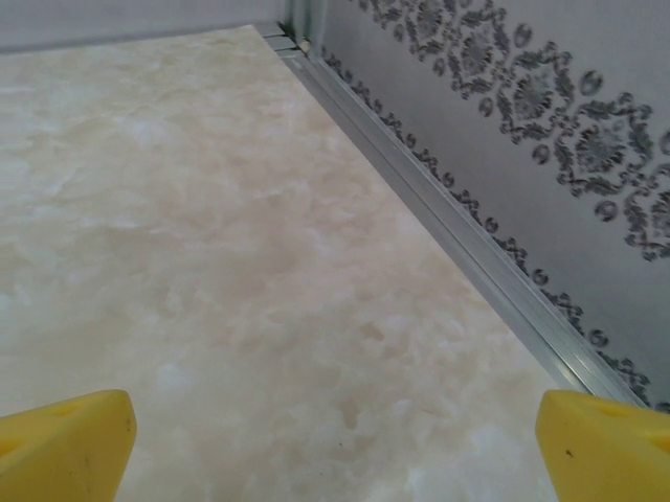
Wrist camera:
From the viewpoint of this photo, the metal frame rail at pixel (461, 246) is 29.4 cm away.
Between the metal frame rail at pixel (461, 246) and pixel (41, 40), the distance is 37.7 cm.
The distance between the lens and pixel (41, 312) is 21.0 cm.
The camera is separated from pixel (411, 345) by 23.9 cm.
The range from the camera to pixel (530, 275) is 30.2 cm.
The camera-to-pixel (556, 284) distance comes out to 29.1 cm.
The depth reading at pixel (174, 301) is 22.7 cm.
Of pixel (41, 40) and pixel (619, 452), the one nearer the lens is pixel (619, 452).
